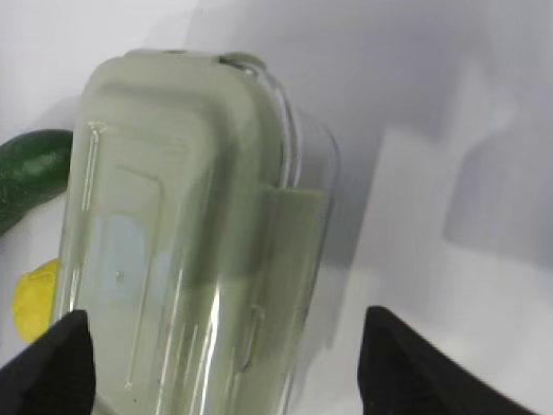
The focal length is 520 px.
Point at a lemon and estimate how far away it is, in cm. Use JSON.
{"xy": [33, 293], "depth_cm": 25.1}
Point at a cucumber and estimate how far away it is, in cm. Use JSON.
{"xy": [24, 174], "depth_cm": 28.4}
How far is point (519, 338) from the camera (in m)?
0.136
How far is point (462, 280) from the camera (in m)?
0.146
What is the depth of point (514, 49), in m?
0.137
